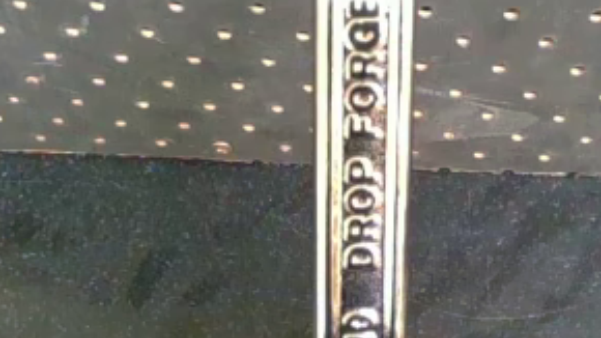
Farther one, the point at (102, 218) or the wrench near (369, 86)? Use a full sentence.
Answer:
Between the point at (102, 218) and the wrench near (369, 86), the greater distance from the camera belongs to the point at (102, 218).
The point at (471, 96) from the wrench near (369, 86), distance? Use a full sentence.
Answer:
The point at (471, 96) and the wrench near (369, 86) sit about 16.7 cm from each other.
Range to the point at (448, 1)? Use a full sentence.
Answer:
The distance between the lens and the point at (448, 1) is 19.9 cm.
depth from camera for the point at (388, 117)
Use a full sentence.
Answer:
The distance from the camera to the point at (388, 117) is 7.9 cm.
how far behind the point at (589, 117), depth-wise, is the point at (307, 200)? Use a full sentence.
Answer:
Depth-wise, the point at (307, 200) exceeds the point at (589, 117) by 3.9 cm.
